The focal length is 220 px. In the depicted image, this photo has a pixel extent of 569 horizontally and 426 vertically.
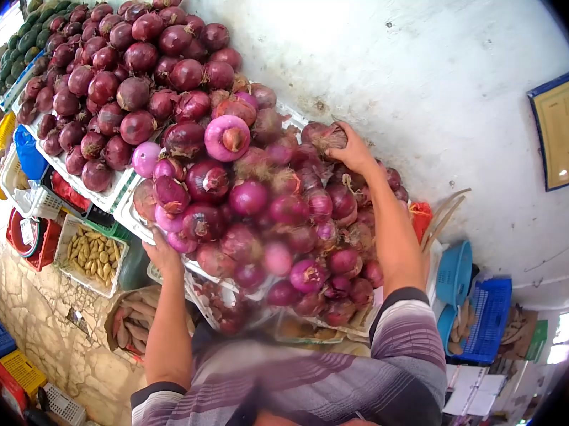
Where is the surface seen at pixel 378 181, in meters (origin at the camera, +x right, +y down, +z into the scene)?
(0.208, -0.068, 0.445)

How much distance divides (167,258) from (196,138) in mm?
268

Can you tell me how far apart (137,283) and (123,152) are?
3.114ft

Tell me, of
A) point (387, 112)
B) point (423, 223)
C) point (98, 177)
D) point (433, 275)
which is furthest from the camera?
point (433, 275)

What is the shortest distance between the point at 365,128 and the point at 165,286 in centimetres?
73.8

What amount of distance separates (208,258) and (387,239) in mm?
388

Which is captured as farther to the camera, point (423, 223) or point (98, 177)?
point (423, 223)

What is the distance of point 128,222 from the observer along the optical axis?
0.43 m

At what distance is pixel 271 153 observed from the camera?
21.97 inches

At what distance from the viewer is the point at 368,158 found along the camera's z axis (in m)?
0.46

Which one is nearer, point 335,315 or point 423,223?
point 335,315

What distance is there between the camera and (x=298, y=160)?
612 mm

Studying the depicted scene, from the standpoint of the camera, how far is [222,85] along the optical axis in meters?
0.49

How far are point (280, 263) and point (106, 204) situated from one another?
1.492ft

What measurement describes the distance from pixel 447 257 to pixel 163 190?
128.7 cm

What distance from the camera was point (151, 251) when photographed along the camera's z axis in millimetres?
437

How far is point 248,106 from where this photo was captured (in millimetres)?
472

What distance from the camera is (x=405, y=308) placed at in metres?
0.27

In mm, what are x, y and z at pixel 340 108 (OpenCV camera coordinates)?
(182, -334, 628)

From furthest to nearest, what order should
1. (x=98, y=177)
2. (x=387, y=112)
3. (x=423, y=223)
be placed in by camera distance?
(x=423, y=223), (x=387, y=112), (x=98, y=177)

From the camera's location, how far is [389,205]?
42.5 cm

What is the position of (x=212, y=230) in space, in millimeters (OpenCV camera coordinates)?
(-144, 37, 423)

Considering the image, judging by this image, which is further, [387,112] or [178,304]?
[387,112]
